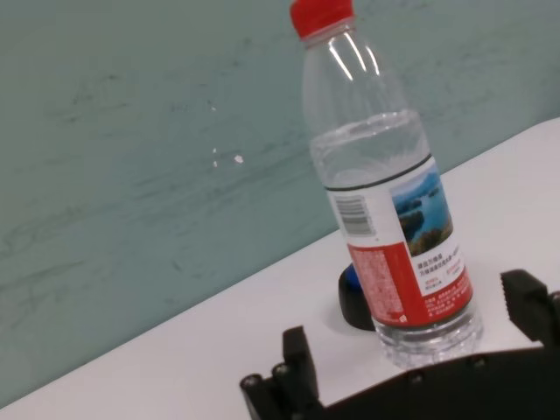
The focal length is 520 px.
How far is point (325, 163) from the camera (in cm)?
29.2
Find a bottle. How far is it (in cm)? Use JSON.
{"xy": [374, 164], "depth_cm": 27.7}
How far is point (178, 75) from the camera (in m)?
0.524
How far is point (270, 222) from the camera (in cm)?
58.8
